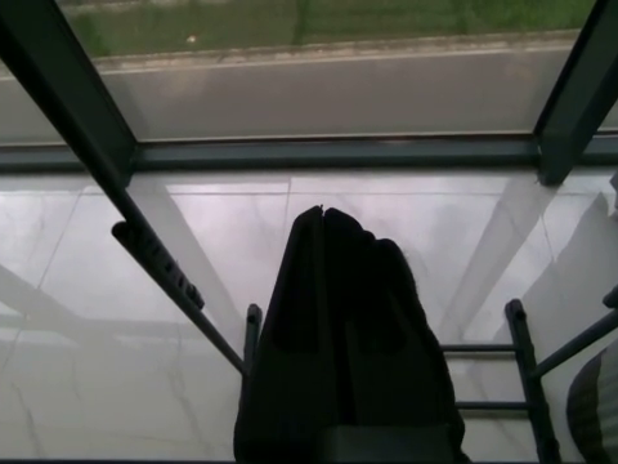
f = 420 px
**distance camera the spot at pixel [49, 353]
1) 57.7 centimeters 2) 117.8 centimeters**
2

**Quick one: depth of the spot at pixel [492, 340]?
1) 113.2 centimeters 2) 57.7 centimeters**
1

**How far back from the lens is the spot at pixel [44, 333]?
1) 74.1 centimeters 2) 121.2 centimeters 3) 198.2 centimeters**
2

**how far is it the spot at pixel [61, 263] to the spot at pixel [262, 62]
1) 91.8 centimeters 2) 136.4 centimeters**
1

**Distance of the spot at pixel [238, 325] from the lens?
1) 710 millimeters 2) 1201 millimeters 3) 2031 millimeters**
2

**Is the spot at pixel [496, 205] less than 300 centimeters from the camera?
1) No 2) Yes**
2

